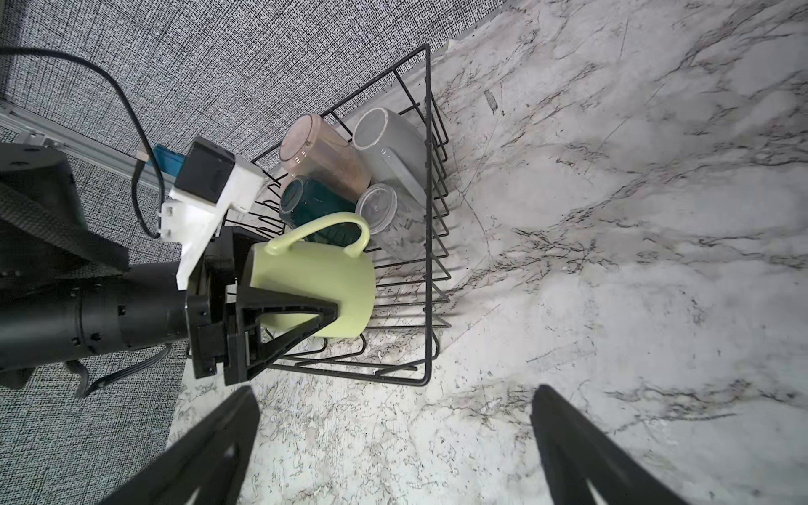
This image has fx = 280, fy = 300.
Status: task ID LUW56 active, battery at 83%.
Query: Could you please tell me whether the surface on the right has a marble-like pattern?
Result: Yes, it does.
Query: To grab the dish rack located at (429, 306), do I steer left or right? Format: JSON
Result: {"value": "right"}
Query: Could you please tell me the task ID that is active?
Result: LUW56
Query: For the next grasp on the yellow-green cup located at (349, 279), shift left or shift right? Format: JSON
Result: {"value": "left"}
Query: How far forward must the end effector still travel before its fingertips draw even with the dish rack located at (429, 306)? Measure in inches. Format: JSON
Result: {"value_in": 4.4}
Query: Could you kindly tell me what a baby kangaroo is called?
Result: A joey.
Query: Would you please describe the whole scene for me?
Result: A black robot arm is gripping a yellow-green mug at a dark wire rack. The rack also holds several other cups and containers, including pinkish, teal, grey and clear ones. It stands on a white and grey marble-patterned surface next to a grey woven-textured area.
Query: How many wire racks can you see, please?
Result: One.
